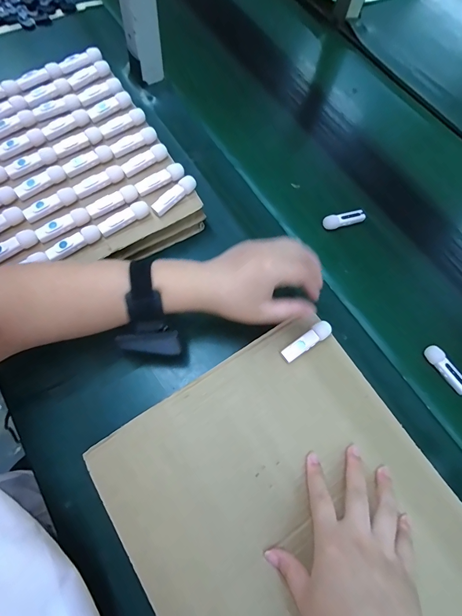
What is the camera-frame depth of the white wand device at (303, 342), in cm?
38.0
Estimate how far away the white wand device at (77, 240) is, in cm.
39.4
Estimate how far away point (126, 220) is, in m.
0.402
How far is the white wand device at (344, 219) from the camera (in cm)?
48.9
